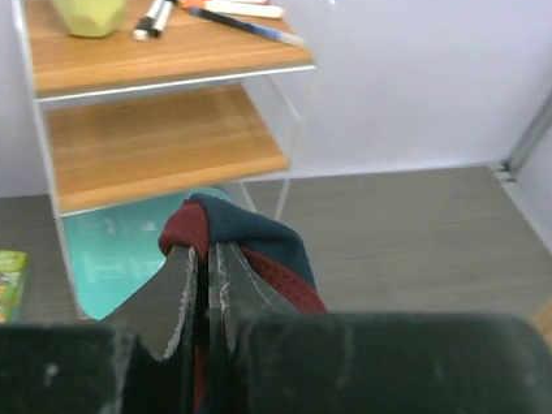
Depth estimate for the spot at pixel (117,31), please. I'd say 52.3 cm.
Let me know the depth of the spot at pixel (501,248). 97.4 cm, roughly.
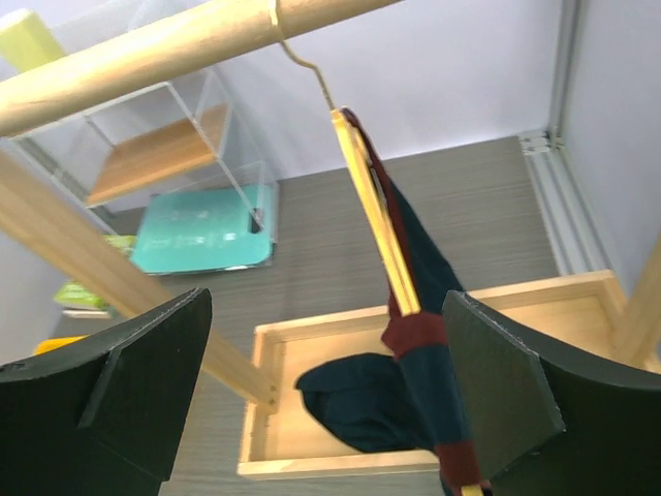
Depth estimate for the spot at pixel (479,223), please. I'd say 76.4 cm.
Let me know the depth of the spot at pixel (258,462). 57.7 cm, roughly.
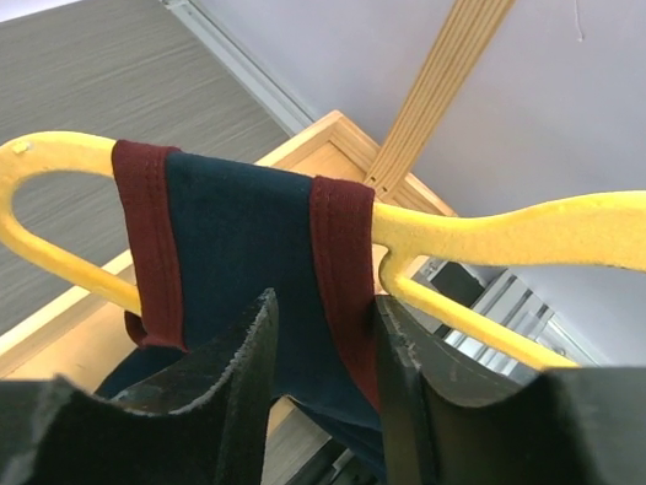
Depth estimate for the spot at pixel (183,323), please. I'd say 17.8 cm.
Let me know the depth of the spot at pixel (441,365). 9.0 cm, roughly.
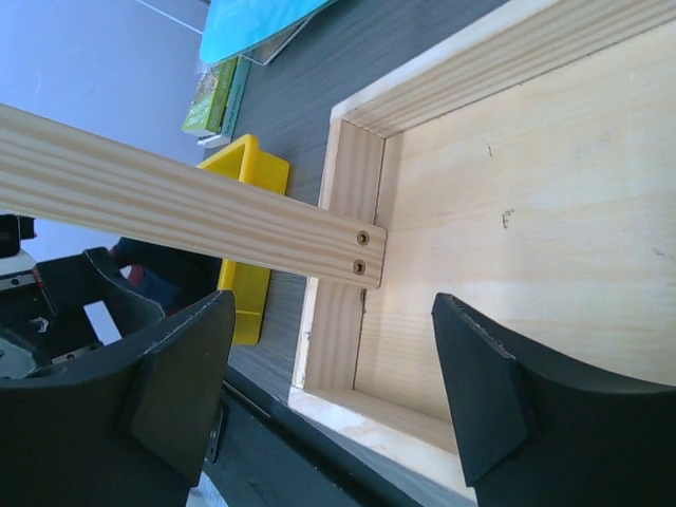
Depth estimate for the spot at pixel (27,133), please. I'd say 19.3 cm.
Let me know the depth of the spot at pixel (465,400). 11.7 cm, roughly.
